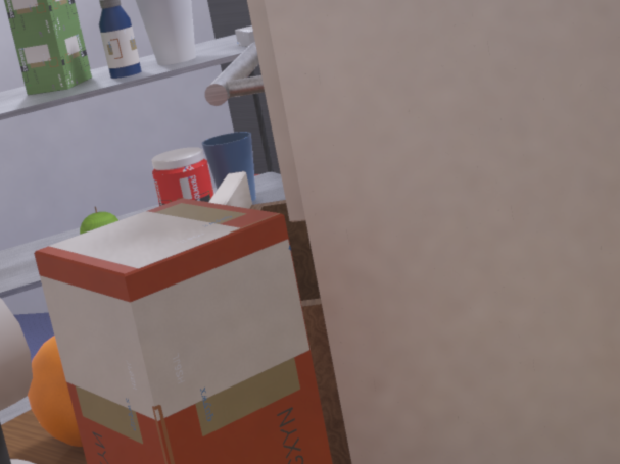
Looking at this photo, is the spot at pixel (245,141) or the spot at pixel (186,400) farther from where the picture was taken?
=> The spot at pixel (245,141), by depth.
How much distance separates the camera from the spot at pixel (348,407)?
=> It's about 56.4 cm away.
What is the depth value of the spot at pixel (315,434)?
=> It's 47.3 cm away.
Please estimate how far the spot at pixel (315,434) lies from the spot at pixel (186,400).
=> About 6.2 cm, straight-line.
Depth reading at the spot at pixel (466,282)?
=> Roughly 54.0 cm from the viewpoint.
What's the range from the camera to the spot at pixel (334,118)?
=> Roughly 52.6 cm.
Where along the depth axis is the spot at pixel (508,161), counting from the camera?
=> Somewhere near 52.3 cm.
